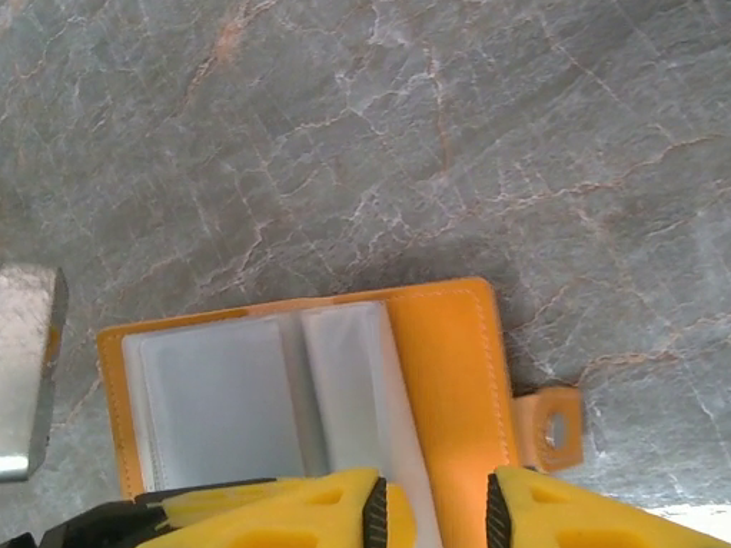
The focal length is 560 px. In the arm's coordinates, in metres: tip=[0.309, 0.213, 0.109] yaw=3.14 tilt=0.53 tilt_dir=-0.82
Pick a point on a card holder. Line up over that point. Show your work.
Card holder: pixel (451, 374)
Spot straight below the gripper: (544, 370)
Error right in the picture: about -0.029 m
Error up in the picture: about -0.002 m
Picture right, in the arm's axes = (cos(yaw), sin(yaw)) = (cos(3.14), sin(3.14)) = (-1.000, 0.002)
Picture up, in the arm's axes = (-sin(yaw), cos(yaw)) = (-0.002, -1.000)
Move = error right * picture right + error up * picture up = -0.029 * (-1.000, 0.002) + (-0.002) * (-0.002, -1.000) = (0.029, 0.002) m
New position = tip + move = (0.309, 0.213) + (0.029, 0.002) = (0.338, 0.215) m
Length of the move = sqrt(0.029^2 + 0.002^2) = 0.029 m
Lined up already (within 0.02 m)? 0.029 >= 0.02, so no
